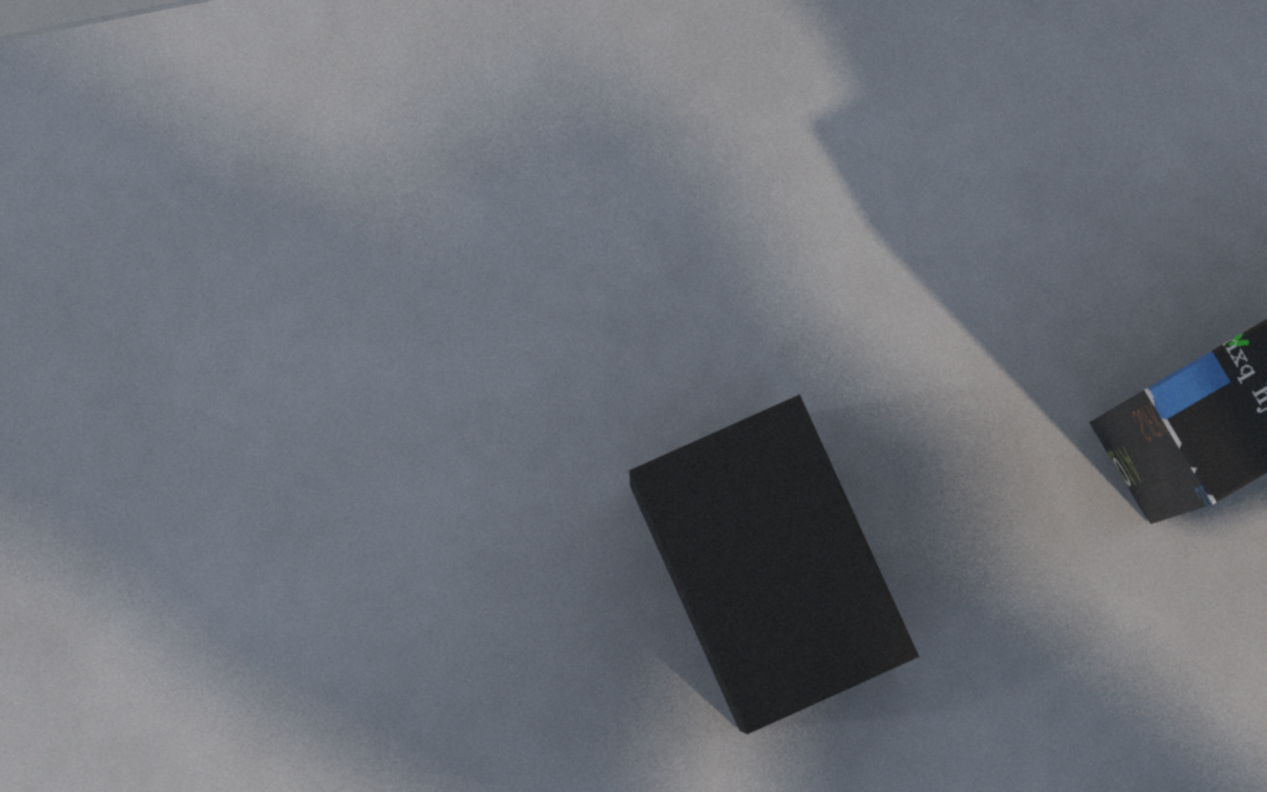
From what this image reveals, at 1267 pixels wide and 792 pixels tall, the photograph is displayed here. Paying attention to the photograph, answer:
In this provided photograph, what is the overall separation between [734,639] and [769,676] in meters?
0.011

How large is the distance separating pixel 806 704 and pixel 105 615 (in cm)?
17.0

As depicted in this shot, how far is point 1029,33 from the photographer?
26.57 inches

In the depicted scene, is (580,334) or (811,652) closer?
(811,652)

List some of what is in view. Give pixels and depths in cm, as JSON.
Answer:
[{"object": "box", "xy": [771, 565], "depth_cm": 61.0}]

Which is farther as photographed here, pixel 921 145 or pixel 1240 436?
pixel 921 145

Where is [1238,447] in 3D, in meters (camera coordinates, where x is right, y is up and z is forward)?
(0.126, -0.011, 0.589)

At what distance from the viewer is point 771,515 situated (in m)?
0.611

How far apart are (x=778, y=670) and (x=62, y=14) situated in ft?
2.727

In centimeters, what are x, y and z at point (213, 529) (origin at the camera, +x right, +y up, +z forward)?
(-9.9, -3.1, 66.3)

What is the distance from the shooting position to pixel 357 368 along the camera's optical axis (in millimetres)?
667

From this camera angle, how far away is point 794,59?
674 millimetres

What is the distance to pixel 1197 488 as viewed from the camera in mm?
595

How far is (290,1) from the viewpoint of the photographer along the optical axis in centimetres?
67.6

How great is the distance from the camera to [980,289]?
66.9cm

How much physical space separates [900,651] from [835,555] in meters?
0.025

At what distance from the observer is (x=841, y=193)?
2.201 ft

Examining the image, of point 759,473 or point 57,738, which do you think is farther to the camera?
point 57,738
